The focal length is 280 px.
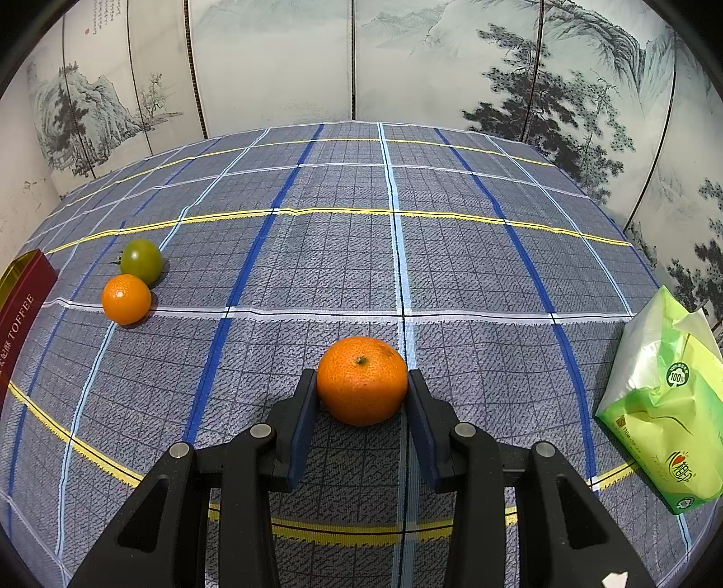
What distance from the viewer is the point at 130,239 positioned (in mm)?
216

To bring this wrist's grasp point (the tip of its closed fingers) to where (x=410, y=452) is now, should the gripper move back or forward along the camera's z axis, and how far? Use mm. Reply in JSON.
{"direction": "back", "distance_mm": 23}

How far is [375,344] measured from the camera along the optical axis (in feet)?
0.366

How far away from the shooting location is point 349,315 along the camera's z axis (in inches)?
6.03

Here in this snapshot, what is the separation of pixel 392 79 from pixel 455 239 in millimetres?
678

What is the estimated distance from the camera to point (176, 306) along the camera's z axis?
6.20 inches

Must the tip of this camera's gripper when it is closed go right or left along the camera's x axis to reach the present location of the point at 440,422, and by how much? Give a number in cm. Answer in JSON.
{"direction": "right", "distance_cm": 2.5}

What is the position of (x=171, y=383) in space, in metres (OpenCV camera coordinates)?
(-0.104, 0.042, 0.123)

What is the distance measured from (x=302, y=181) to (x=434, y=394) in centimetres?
24.0

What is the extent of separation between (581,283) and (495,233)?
86mm

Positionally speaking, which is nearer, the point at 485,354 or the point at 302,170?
the point at 485,354

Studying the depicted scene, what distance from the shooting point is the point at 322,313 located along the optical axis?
0.506 ft

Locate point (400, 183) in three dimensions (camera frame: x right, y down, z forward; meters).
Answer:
(0.041, -0.124, 0.257)

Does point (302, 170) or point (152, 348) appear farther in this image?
point (302, 170)

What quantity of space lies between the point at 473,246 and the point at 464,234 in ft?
0.048

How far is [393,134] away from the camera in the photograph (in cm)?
37.8

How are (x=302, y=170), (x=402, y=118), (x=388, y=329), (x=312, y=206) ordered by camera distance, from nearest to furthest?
(x=388, y=329)
(x=312, y=206)
(x=302, y=170)
(x=402, y=118)

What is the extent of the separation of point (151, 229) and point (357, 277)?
23.2 centimetres

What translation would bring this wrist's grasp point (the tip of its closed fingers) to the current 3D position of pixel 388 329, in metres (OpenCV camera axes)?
(0.014, -0.025, 0.018)

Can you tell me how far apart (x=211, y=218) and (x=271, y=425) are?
0.220 metres

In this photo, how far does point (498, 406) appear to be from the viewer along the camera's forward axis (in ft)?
0.385

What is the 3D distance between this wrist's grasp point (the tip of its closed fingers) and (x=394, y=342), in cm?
2.8

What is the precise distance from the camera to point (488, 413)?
0.116 metres

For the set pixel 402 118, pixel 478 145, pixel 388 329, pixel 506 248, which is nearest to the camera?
pixel 388 329

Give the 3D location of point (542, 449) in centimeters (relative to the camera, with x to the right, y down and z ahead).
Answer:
(5.4, 4.1, 6.0)

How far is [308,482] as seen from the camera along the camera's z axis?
9.8 centimetres

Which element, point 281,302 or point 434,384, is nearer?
point 434,384
